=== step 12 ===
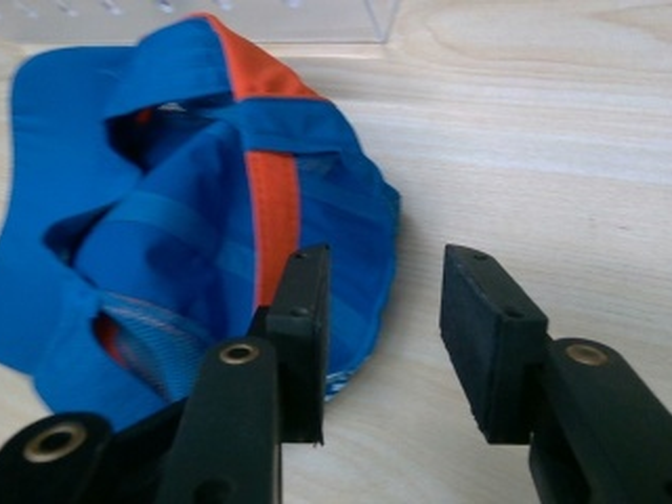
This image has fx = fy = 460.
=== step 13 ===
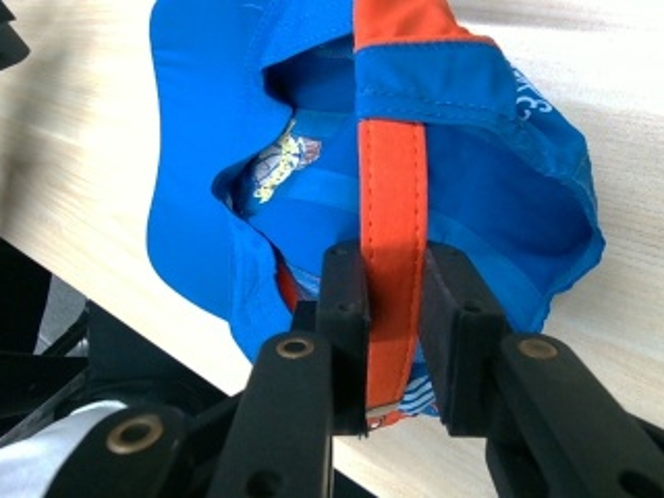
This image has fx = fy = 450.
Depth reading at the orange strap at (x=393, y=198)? The distance from the camera to the orange strap at (x=393, y=198) is 10.6 centimetres.
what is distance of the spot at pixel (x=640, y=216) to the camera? The image puts the spot at pixel (x=640, y=216) at a depth of 15.3 centimetres.
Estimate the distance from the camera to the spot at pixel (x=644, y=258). The spot at pixel (x=644, y=258) is at a depth of 15.2 centimetres.
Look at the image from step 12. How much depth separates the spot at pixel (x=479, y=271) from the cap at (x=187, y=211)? The depth of the cap at (x=187, y=211) exceeds that of the spot at pixel (x=479, y=271) by 10.5 centimetres.
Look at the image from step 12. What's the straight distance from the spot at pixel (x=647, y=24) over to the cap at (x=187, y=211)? Measured in 3D, the distance from the spot at pixel (x=647, y=24) to the cap at (x=187, y=211) is 19.6 centimetres.
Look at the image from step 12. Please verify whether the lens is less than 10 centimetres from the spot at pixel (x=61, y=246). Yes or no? No
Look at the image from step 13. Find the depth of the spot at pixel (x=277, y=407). Looking through the camera, the spot at pixel (x=277, y=407) is about 5.9 centimetres away.
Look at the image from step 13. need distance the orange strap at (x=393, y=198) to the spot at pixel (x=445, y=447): The segment joining the orange strap at (x=393, y=198) and the spot at pixel (x=445, y=447) has a length of 13.6 centimetres.
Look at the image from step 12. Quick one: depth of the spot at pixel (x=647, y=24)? The distance between the lens and the spot at pixel (x=647, y=24) is 17.0 centimetres.
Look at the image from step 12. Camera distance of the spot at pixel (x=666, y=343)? The depth at the spot at pixel (x=666, y=343) is 14.2 centimetres.
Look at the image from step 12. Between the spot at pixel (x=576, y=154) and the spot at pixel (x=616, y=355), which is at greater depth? Out of the spot at pixel (x=576, y=154) and the spot at pixel (x=616, y=355), the one further from the camera is the spot at pixel (x=576, y=154).
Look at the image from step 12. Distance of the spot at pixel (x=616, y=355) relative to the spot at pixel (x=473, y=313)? The distance from the spot at pixel (x=473, y=313) to the spot at pixel (x=616, y=355) is 2.3 centimetres.
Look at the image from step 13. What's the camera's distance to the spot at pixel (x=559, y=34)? The image puts the spot at pixel (x=559, y=34) at a depth of 16.6 centimetres.
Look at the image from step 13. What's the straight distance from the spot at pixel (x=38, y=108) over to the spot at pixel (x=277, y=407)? The distance of the spot at pixel (x=38, y=108) from the spot at pixel (x=277, y=407) is about 43.4 centimetres.
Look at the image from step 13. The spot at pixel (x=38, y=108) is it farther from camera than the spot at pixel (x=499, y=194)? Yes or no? Yes
